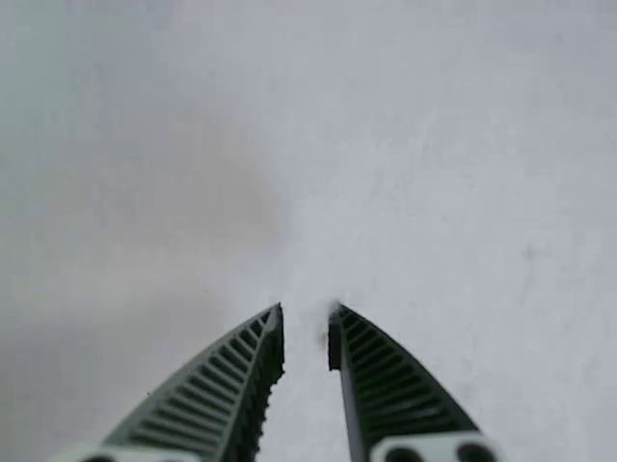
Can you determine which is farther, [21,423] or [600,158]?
[600,158]

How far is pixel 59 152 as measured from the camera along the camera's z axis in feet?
0.52

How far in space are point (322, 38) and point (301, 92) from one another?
2.5 cm

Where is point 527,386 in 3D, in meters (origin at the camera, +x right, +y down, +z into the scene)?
(0.088, 0.062, 0.176)

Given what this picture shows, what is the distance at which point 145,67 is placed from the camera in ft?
0.55

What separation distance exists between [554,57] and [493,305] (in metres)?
0.11

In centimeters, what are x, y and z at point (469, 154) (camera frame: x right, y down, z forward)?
(6.7, -3.2, 18.1)

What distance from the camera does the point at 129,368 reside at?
0.16 metres

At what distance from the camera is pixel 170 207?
0.535ft

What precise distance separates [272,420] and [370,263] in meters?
0.07

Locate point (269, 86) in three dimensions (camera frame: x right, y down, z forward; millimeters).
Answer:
(-15, -58, 172)

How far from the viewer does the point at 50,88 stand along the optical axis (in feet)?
0.53

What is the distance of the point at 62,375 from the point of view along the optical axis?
0.15 metres

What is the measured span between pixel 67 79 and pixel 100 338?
0.315ft

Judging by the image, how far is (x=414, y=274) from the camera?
174 millimetres

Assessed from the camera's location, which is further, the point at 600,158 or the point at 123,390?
the point at 600,158

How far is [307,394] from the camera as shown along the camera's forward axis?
0.538ft

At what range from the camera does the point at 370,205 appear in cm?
17.4

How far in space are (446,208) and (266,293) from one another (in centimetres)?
8.1

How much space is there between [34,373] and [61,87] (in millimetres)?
104
